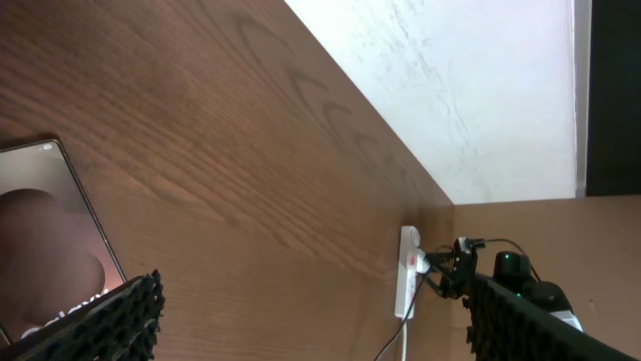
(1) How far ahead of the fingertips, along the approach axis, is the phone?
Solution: 0.121 meters
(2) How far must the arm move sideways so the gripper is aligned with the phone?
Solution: Left: 0.201 meters
